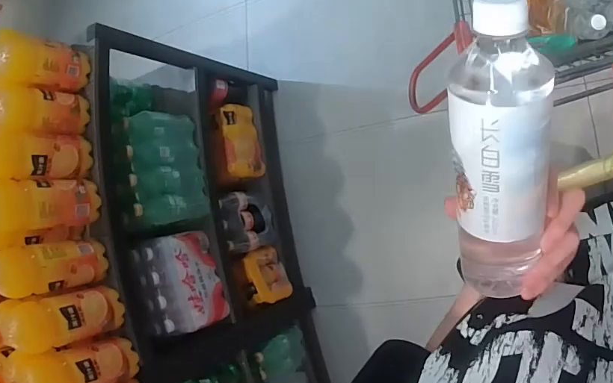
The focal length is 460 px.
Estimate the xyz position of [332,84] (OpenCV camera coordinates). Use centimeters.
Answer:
(8.5, -36.5, 156.3)

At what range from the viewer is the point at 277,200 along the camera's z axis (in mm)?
1615

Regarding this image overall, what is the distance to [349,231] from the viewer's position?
1581 millimetres

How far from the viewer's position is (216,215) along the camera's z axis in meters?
1.29

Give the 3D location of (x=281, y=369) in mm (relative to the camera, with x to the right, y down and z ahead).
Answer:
(-116, 555, 1399)

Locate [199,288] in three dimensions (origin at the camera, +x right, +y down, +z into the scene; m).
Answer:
(-0.295, 0.252, 1.178)

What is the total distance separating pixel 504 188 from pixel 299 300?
1.40m

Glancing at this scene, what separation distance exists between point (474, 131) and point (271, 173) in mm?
1416

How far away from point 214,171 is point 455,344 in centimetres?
112.0

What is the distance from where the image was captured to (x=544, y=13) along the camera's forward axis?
782 mm

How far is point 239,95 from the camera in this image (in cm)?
157.7

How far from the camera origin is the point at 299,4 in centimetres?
166.6

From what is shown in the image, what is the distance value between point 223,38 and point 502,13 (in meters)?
1.76

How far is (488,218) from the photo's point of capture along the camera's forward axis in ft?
0.88

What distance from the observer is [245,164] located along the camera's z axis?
1453 millimetres

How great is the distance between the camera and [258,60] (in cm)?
175.7
